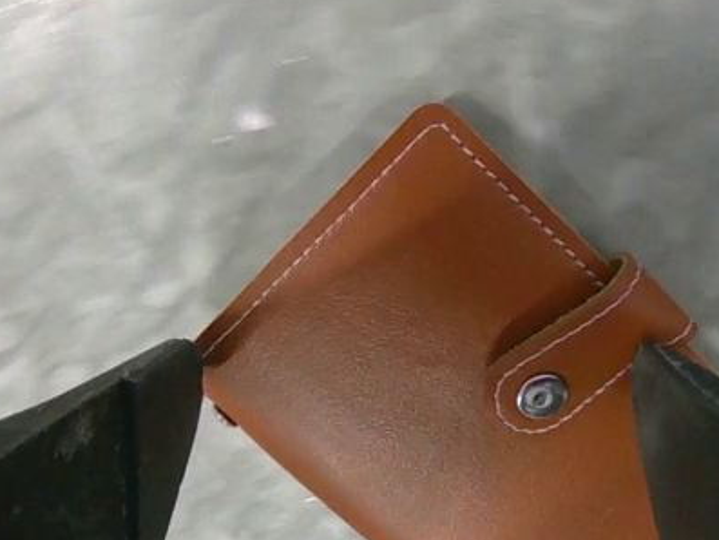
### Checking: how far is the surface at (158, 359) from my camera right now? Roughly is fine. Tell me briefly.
It's about 0.14m away.

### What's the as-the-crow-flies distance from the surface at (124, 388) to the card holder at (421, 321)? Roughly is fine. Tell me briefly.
Looks like 0.06m.

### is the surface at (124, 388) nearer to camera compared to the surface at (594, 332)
Yes

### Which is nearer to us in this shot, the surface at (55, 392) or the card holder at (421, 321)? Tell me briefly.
The card holder at (421, 321), I think.

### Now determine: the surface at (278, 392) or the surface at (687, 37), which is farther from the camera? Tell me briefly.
The surface at (278, 392) is more distant.

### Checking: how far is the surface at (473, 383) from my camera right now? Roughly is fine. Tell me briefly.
The depth is 0.15m.

